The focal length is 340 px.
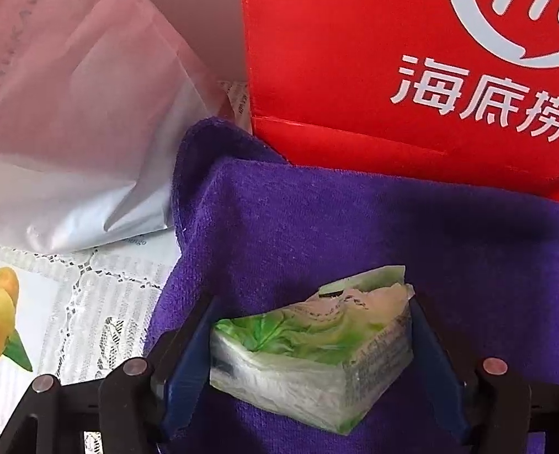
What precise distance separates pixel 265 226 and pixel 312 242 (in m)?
0.025

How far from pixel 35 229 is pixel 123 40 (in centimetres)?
10.0

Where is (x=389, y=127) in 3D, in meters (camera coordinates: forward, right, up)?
(0.152, 0.052, 0.048)

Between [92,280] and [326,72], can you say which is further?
[92,280]

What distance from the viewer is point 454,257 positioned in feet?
0.569

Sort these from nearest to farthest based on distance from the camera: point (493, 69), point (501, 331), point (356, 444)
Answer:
point (493, 69)
point (356, 444)
point (501, 331)

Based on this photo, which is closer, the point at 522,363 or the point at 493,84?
the point at 493,84

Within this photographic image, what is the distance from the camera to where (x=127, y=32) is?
0.368 feet

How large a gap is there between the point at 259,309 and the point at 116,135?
0.103 metres

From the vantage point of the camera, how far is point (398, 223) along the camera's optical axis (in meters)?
0.169

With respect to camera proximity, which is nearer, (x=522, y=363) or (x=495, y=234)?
(x=522, y=363)

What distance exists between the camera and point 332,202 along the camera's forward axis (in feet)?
0.547

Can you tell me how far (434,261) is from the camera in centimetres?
17.3

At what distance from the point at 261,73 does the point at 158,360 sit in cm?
12.3

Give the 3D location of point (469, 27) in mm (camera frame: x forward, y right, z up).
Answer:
(96, 70, 75)

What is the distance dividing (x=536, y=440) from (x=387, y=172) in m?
0.179

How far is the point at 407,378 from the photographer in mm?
146

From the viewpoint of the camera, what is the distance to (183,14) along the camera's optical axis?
0.199 meters

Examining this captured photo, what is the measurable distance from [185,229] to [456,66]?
0.147 meters

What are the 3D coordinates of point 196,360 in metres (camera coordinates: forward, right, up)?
(0.082, -0.022, -0.034)

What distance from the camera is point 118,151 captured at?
0.446 ft

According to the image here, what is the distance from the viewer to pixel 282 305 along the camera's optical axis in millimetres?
164

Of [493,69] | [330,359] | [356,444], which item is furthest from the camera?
[356,444]
